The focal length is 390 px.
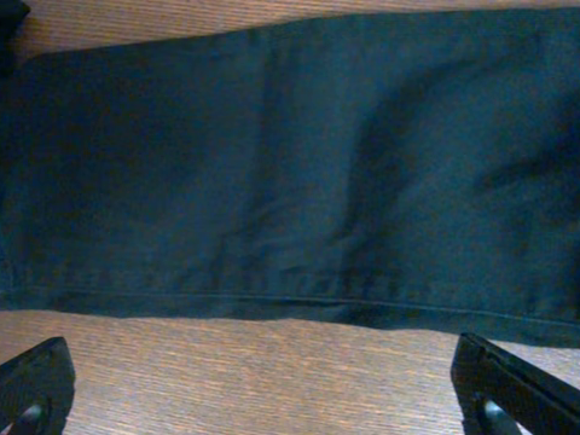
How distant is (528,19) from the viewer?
206 millimetres

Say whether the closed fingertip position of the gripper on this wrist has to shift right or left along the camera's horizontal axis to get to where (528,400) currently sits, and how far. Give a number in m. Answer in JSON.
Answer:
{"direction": "right", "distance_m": 0.049}

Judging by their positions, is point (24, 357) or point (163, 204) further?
point (163, 204)

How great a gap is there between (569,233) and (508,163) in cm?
4.2

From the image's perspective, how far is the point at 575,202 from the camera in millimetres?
191

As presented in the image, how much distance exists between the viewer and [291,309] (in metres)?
0.199

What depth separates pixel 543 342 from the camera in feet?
0.612

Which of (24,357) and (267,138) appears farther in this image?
(267,138)

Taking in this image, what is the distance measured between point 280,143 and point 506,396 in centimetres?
15.4

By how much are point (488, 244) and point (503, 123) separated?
2.38 inches

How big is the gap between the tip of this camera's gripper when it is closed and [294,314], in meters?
0.105

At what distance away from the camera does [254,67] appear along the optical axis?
0.210 metres

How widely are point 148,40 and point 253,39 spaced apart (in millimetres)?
61

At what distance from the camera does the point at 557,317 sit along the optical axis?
0.185 metres

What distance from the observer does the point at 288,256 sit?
0.654 ft

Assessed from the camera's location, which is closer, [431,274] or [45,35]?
[431,274]

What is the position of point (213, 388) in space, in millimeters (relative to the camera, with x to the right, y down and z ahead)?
(-40, 89, 200)

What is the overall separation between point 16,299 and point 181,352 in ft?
0.296

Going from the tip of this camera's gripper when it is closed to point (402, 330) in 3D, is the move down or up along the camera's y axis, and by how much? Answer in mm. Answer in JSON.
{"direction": "down", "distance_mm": 23}

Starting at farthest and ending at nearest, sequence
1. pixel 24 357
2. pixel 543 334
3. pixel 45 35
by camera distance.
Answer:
pixel 45 35 → pixel 543 334 → pixel 24 357

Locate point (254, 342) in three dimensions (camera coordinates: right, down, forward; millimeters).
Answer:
(-19, 65, 202)

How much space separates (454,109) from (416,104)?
19 mm

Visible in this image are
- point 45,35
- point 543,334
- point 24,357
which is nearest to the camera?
point 24,357

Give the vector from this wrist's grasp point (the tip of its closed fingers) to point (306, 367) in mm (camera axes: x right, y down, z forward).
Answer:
(15, 43, 105)

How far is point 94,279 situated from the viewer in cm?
19.6

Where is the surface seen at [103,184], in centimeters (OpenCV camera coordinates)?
(-9.8, -1.7, 19.8)

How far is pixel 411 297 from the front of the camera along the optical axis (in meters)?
0.192
